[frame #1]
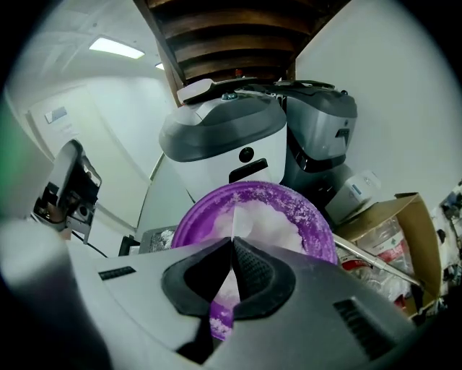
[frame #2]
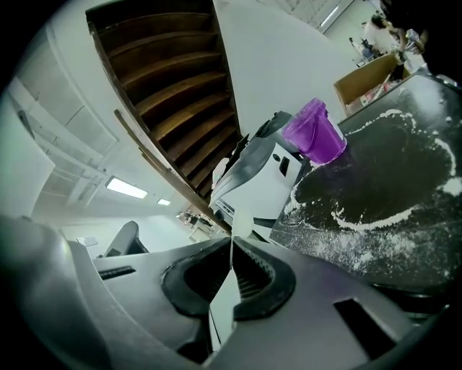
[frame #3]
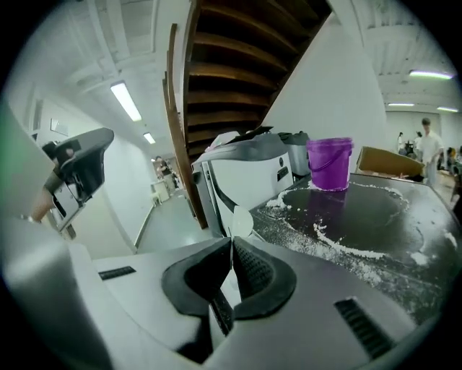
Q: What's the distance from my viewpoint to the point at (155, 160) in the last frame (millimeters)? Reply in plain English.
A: About 4026 millimeters from the camera.
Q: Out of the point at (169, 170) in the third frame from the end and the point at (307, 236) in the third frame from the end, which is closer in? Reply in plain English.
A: Closer: the point at (307, 236) in the third frame from the end
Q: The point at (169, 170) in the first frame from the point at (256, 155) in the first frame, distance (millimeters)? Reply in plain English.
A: 2231 millimeters or so.
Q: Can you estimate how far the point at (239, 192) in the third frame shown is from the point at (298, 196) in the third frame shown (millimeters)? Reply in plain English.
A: I get 290 millimeters.
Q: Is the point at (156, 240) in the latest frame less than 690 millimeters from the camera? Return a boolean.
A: false
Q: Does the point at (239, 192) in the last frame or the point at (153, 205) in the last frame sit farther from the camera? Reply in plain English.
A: I think the point at (153, 205) in the last frame.
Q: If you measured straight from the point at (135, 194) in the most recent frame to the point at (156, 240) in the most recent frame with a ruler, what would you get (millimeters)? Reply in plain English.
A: ~1444 millimeters
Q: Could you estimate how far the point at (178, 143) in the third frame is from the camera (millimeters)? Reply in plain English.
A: Its depth is about 1320 millimeters.
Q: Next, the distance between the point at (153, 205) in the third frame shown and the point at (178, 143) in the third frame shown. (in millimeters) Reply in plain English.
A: Around 2957 millimeters.
